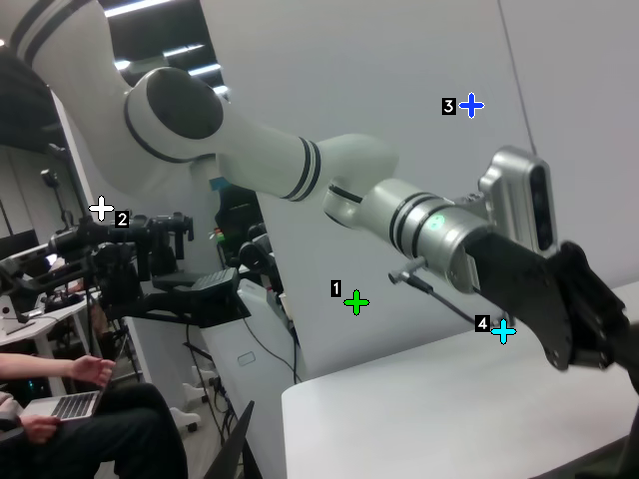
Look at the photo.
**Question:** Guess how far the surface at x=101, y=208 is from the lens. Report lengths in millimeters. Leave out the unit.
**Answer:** 3372

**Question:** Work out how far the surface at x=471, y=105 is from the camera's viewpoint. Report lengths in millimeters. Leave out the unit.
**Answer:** 869

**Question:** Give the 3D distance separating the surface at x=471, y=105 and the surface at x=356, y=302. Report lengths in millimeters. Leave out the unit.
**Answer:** 329

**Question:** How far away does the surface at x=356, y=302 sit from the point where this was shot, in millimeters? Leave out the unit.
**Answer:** 889

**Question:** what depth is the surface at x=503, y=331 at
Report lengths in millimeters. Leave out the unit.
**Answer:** 832

